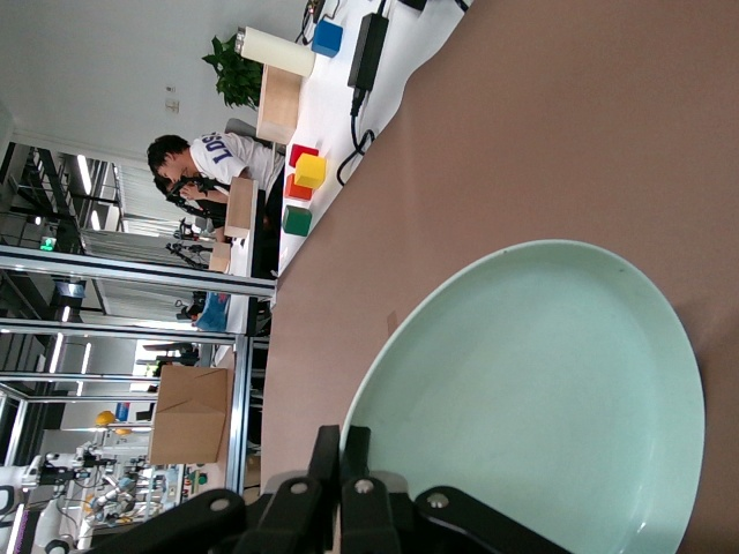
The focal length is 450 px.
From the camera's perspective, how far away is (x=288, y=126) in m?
1.256

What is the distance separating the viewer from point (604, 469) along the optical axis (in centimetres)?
18.4

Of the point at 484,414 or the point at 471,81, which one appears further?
the point at 471,81

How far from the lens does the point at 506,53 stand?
37.6cm

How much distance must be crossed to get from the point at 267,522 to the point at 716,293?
217 mm

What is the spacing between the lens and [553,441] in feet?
0.585

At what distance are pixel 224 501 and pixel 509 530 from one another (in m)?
0.068

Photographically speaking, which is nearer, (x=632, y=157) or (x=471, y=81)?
(x=632, y=157)

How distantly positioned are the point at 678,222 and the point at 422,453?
7.00 inches

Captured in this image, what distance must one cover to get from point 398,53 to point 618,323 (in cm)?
53.8

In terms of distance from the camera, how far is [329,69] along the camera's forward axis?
97.8 centimetres

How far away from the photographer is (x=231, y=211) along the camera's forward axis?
6.919ft

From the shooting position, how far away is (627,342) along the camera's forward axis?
0.586ft

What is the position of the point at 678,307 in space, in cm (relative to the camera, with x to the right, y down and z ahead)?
(15.1, 1.3, 22.0)

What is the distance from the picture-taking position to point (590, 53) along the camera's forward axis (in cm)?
29.2

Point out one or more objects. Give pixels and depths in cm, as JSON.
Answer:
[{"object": "green plate", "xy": [543, 391], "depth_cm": 17.5}]

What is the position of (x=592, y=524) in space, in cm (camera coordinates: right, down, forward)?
(9.1, 10.0, 18.3)

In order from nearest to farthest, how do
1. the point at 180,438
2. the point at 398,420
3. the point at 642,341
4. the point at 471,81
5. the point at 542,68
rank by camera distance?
1. the point at 398,420
2. the point at 642,341
3. the point at 542,68
4. the point at 471,81
5. the point at 180,438
